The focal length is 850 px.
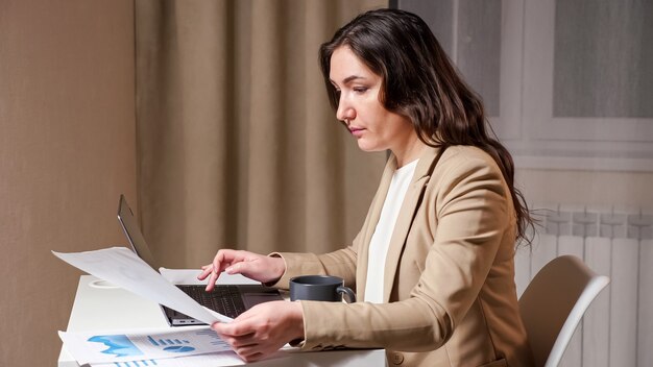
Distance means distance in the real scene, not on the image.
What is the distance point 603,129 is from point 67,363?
79.7 inches

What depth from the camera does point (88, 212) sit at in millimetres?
2555

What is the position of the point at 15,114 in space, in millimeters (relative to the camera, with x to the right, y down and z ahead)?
(-774, -172, 2125)

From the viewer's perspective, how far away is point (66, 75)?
7.98 feet

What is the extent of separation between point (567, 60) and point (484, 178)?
1468 mm

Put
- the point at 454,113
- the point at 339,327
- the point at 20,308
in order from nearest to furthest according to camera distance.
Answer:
1. the point at 339,327
2. the point at 454,113
3. the point at 20,308

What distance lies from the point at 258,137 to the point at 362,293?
131 cm

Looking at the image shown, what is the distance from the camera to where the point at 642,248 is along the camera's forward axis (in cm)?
272

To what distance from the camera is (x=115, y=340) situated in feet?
4.39

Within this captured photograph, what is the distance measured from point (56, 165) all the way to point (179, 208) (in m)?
0.71

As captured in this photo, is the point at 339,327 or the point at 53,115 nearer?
the point at 339,327

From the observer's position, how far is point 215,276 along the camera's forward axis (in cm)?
170

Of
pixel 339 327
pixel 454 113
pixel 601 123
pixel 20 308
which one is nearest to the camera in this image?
pixel 339 327

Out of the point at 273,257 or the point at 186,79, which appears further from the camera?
the point at 186,79

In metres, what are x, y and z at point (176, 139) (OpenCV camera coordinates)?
(-0.52, -0.16, 2.99)

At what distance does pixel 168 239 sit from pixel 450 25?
48.4 inches

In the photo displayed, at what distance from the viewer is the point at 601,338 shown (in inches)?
109

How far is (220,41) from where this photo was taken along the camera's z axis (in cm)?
291

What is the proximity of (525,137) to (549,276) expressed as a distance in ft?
3.89

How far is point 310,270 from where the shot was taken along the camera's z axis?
1785 millimetres

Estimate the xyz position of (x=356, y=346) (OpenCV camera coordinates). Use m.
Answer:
(0.05, 0.25, 1.30)

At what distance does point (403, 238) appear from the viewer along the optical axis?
154 cm

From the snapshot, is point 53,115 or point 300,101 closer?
point 53,115
